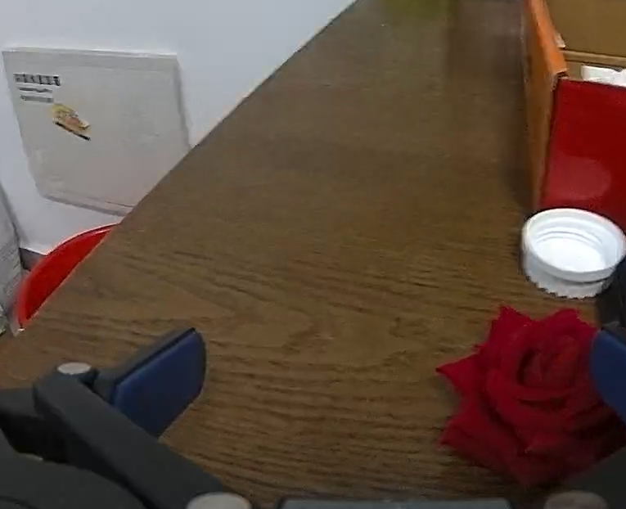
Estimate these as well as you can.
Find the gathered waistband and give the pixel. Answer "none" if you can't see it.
none
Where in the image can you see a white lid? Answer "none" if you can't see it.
(x=574, y=252)
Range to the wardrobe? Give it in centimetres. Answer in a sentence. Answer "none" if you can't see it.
none
